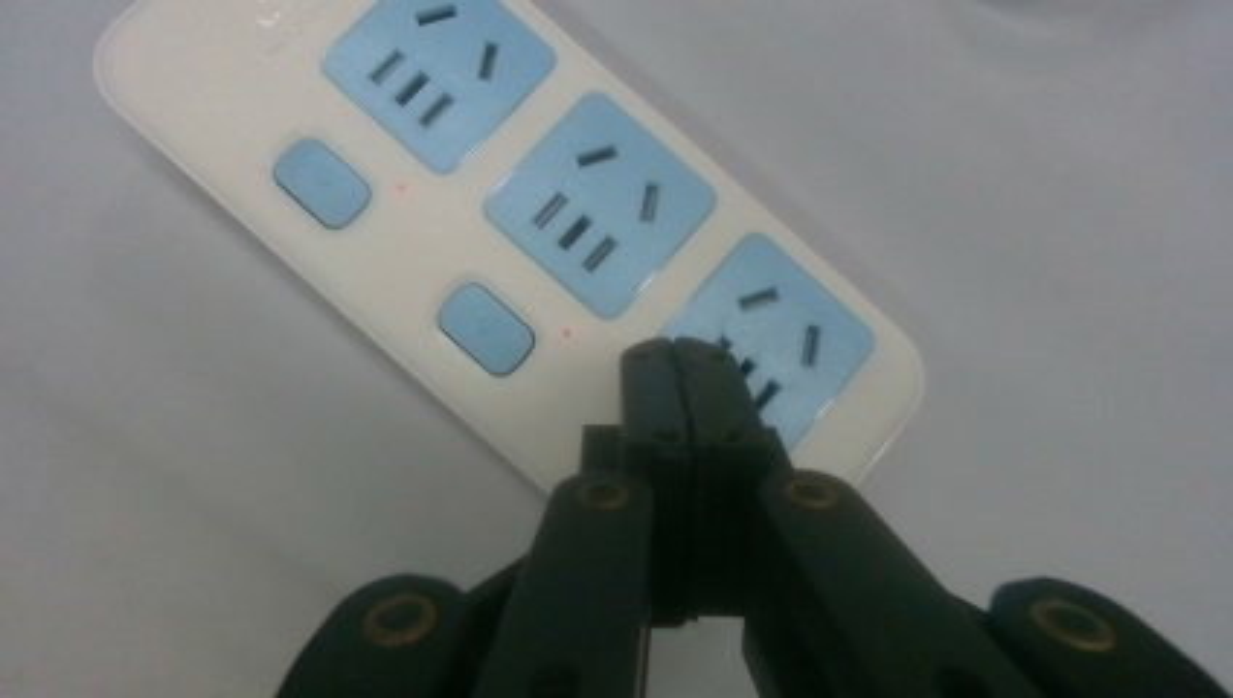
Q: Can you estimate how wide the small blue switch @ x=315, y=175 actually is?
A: 0.4 in
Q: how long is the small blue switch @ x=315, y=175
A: 0.7 in
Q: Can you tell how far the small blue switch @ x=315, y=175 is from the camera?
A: 4.7 in
